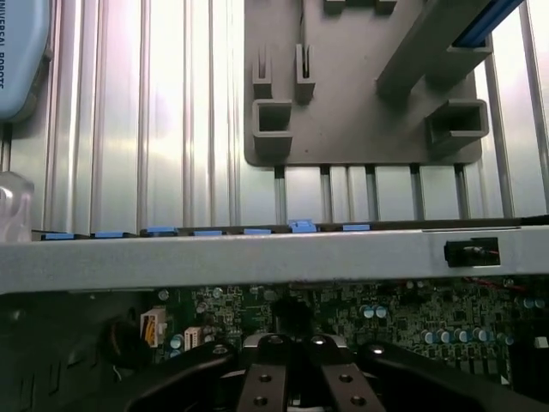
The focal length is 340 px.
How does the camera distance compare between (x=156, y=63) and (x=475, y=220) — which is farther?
(x=156, y=63)

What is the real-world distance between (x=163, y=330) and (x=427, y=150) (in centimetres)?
26.0

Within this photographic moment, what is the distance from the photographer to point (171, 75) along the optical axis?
30.2 centimetres

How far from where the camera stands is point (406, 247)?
117mm

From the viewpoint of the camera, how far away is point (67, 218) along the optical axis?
28.4cm

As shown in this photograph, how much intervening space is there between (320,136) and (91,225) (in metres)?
0.21

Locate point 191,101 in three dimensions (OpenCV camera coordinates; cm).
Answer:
(-7.3, -9.6, 29.9)

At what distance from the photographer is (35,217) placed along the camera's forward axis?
282mm

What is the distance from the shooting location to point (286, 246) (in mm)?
116

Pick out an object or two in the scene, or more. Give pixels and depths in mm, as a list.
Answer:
- green motherboard (412,317): 259 mm

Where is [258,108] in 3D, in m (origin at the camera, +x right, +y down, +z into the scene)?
(-0.011, -0.076, 0.253)

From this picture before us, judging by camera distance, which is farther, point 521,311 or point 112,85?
point 112,85

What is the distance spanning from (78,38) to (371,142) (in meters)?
0.28

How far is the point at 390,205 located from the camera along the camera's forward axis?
0.29 meters

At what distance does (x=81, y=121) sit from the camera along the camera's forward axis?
11.63 inches

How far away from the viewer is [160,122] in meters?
0.30

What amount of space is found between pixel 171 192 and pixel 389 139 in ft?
0.64

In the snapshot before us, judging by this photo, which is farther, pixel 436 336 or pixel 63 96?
pixel 63 96
